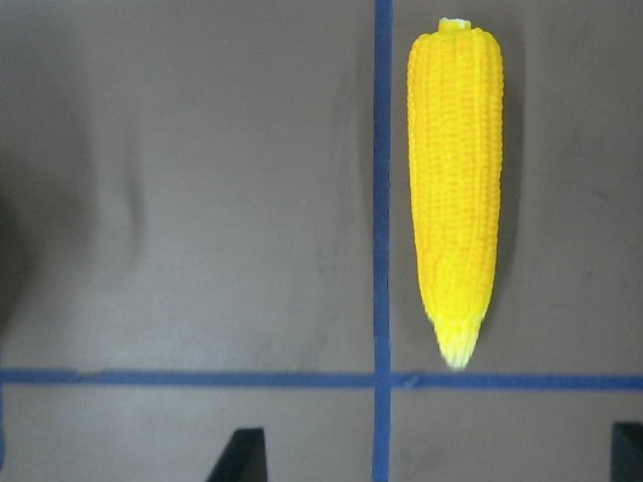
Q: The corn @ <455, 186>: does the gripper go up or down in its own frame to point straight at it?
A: In the tool frame, pointing straight at the corn @ <455, 186> requires the gripper to move up.
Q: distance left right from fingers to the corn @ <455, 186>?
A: 1.9 cm to the right to line up with the corn @ <455, 186>.
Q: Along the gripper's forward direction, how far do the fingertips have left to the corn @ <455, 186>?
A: About 13.4 cm, forward only.
